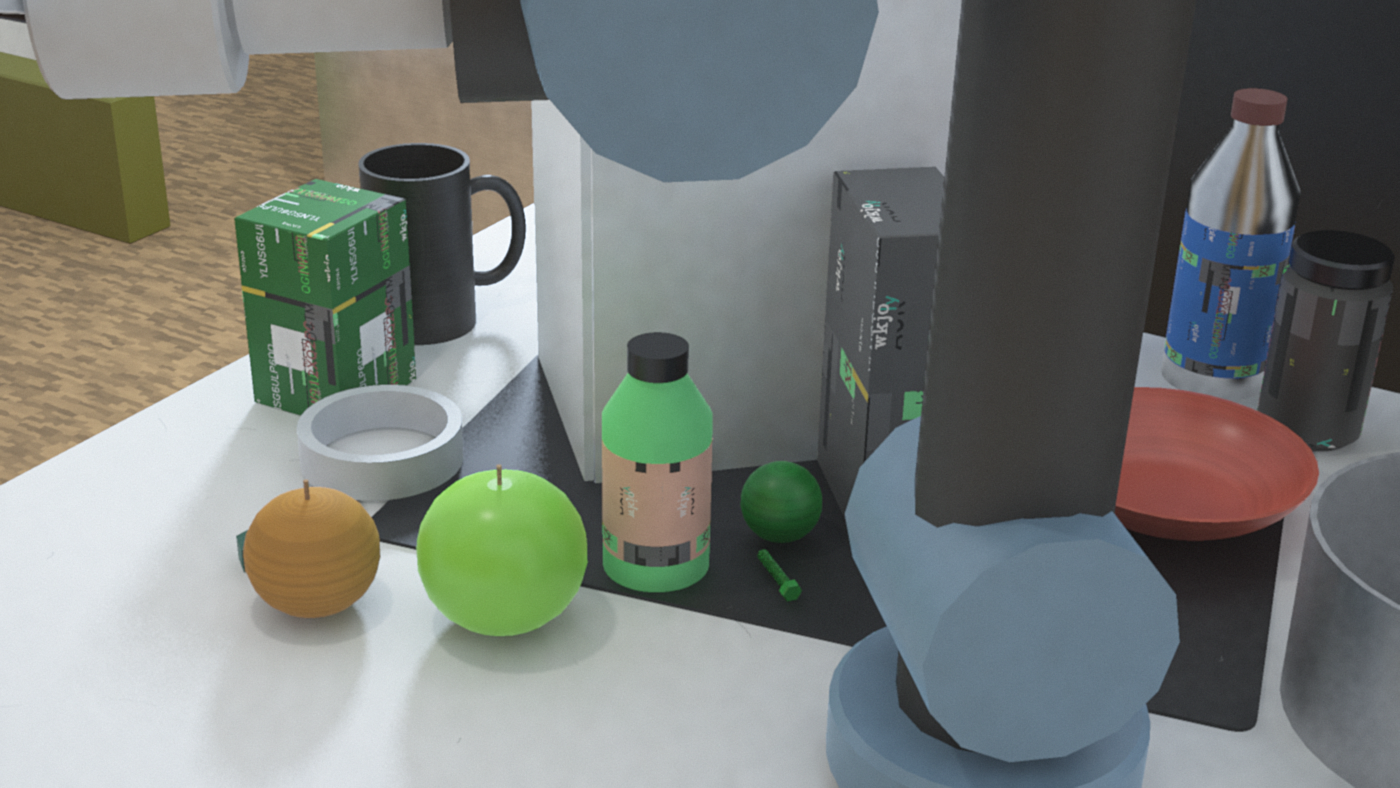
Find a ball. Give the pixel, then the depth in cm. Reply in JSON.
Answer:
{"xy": [781, 502], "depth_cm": 90.7}

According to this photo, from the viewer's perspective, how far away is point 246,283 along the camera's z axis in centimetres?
102.8

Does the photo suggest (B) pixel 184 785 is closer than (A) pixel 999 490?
No

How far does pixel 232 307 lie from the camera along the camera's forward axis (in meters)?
3.039

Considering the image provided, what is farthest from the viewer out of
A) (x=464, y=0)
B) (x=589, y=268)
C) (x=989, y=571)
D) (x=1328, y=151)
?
(x=1328, y=151)

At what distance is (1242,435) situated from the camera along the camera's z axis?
3.294 feet

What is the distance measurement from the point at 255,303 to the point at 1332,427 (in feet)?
2.062

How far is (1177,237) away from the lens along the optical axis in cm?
135.4

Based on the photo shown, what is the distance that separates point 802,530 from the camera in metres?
0.916

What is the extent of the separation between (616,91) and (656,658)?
0.386 m

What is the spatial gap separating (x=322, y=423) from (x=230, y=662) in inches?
8.10

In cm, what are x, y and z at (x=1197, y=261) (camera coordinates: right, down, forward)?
(30.0, -8.0, 106.6)

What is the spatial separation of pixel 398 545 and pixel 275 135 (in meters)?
3.062

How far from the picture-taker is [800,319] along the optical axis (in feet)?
3.177

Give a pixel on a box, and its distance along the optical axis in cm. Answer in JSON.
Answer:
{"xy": [325, 294], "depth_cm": 100.1}

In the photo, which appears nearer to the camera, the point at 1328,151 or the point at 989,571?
the point at 989,571

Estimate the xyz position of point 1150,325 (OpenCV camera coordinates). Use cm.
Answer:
(35.5, -5.4, 139.4)

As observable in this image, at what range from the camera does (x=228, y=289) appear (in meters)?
3.105

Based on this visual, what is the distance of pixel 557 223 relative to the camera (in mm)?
994
